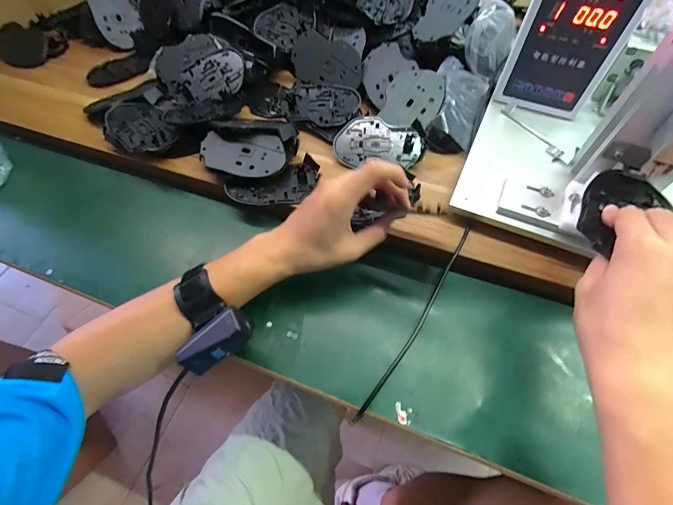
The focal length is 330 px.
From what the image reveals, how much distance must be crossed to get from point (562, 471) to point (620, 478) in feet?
0.304

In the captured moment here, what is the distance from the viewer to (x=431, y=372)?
1.071 feet

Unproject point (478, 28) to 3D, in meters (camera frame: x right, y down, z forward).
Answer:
(0.186, -0.293, 0.439)

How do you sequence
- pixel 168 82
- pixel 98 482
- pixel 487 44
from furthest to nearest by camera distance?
pixel 98 482, pixel 168 82, pixel 487 44

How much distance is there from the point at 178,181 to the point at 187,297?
0.766 ft

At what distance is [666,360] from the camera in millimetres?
214

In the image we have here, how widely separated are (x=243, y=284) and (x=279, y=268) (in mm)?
37

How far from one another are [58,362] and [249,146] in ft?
0.977

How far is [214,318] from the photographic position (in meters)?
0.305

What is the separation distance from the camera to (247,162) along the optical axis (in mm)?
417

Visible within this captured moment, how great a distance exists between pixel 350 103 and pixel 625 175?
33.6 cm

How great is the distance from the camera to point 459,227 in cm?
38.1

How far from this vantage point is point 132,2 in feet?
2.071

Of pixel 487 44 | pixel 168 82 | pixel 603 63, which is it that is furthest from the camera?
pixel 168 82

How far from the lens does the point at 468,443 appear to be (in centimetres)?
30.2

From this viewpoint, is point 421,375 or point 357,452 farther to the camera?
point 357,452

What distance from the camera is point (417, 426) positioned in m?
0.308

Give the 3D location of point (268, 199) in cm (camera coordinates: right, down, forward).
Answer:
(-8.2, -6.4, 40.7)

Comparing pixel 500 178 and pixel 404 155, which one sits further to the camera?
pixel 404 155

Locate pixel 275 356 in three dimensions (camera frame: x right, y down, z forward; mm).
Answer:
(-63, 108, 346)

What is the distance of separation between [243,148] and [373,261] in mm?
219

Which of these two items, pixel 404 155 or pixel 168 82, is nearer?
pixel 404 155

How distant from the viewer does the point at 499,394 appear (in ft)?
1.091
